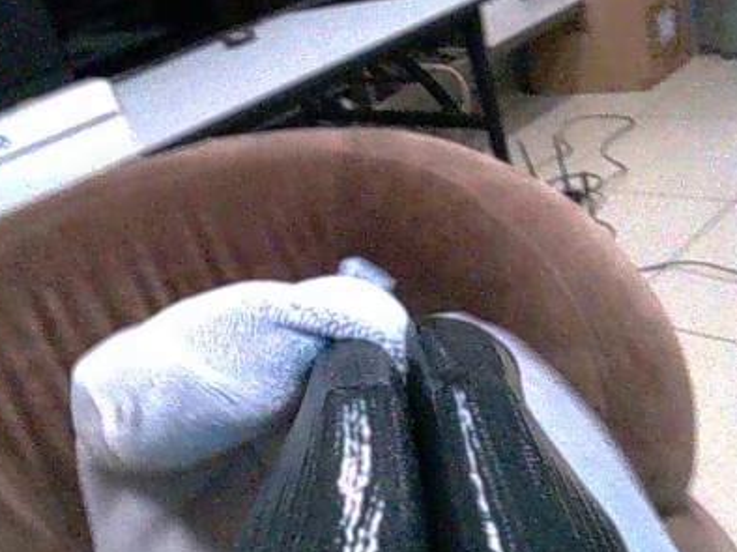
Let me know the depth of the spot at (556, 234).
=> around 65.3 cm
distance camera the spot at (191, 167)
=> around 80.7 cm
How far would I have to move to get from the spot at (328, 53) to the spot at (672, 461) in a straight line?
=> around 76.5 cm
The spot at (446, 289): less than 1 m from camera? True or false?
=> true
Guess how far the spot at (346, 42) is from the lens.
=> around 117.7 cm
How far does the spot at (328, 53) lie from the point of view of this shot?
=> around 114.4 cm
